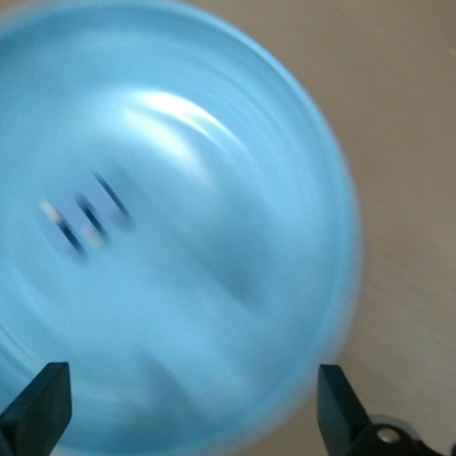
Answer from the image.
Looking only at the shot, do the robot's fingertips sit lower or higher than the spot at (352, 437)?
higher
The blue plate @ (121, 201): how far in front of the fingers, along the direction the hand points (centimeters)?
about 4 centimeters
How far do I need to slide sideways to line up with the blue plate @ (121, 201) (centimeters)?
left: 3 centimeters
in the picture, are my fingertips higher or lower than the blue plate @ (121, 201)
lower
